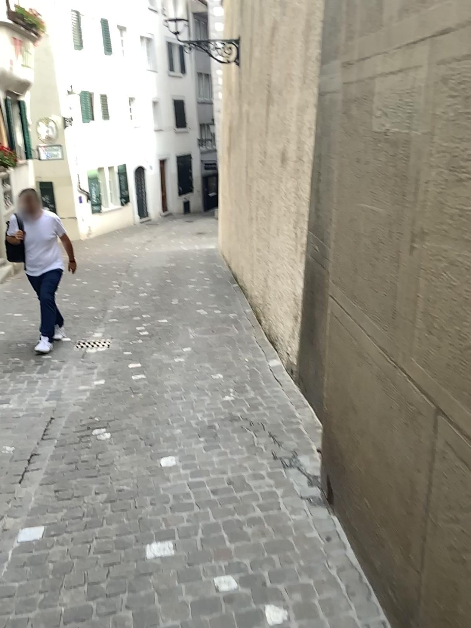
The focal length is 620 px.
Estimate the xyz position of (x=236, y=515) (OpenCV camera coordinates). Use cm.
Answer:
(0, 90, 274)

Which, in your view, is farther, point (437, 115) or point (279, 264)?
point (279, 264)

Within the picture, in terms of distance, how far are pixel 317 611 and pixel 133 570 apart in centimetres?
74

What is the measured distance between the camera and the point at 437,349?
5.17ft

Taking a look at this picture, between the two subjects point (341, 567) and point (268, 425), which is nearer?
point (341, 567)

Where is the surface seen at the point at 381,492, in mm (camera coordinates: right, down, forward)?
(487, 592, 2048)

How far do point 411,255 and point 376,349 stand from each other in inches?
17.2

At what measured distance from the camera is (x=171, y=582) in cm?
230

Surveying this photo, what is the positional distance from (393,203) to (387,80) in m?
0.36

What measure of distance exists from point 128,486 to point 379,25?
2.33m

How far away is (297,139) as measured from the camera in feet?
14.0

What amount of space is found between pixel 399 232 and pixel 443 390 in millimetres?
507

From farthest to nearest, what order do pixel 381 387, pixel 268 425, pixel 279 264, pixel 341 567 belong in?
pixel 279 264
pixel 268 425
pixel 341 567
pixel 381 387

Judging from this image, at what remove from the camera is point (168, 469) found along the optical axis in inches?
128

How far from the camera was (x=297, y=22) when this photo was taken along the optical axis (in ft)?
13.9

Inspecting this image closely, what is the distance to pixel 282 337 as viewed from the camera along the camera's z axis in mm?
4858

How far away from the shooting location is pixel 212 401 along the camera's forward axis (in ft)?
13.9

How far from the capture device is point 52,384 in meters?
4.92

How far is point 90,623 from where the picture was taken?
2.11m

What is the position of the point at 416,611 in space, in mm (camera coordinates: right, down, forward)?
(516, 847, 1743)

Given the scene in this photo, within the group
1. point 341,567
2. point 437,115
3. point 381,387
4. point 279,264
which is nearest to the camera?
point 437,115

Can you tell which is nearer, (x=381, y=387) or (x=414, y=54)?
(x=414, y=54)

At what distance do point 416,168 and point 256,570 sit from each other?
5.16 feet
